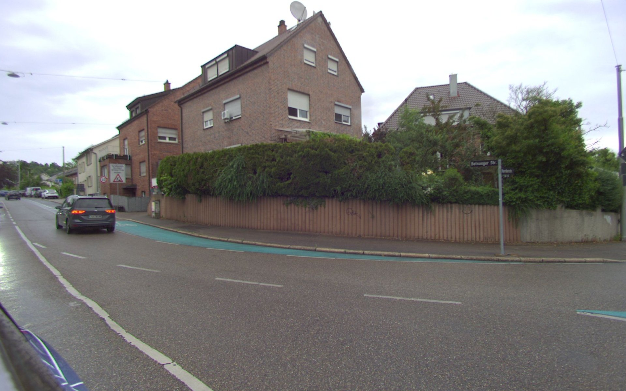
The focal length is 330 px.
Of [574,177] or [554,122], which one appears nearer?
[554,122]

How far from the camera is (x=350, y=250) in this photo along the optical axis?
10.6 m

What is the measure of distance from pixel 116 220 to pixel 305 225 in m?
8.07

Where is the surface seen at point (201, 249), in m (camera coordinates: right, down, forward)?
(-3.52, 1.77, 10.68)

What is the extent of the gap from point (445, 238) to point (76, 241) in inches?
570

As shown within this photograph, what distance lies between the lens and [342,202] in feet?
46.7

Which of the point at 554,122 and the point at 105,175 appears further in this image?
the point at 105,175

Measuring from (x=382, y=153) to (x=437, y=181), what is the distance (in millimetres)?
2573

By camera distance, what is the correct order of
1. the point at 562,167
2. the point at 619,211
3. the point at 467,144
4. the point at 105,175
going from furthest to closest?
the point at 105,175 → the point at 467,144 → the point at 619,211 → the point at 562,167

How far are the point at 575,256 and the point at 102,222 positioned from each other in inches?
672

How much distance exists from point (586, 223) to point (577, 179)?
2.19 meters

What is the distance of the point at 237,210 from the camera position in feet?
52.8

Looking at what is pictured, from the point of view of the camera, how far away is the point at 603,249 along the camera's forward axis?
12354 mm

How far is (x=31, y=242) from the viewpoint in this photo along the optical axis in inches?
452

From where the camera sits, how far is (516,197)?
44.7 ft

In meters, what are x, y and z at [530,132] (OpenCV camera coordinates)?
(9.24, -2.49, 13.51)

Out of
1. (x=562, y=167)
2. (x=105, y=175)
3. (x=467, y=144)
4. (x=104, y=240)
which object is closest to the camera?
(x=104, y=240)

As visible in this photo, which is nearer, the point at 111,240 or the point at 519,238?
the point at 111,240

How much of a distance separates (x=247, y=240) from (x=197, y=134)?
1331cm

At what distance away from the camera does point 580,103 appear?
47.3 feet

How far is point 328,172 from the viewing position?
47.1 feet

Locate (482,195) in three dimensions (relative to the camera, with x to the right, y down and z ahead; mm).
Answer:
(7379, 58, 13741)

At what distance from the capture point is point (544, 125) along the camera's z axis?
12.6m
